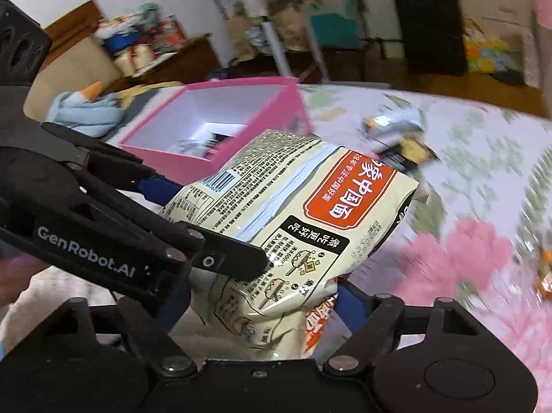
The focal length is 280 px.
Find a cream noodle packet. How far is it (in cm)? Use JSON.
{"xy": [320, 205], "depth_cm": 14.6}
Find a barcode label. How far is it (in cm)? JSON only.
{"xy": [219, 183], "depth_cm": 16.8}
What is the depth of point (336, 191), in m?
0.150
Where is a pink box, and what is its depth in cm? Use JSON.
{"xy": [240, 107], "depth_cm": 51.9}
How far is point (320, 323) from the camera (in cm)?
12.3
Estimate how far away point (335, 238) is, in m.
0.134
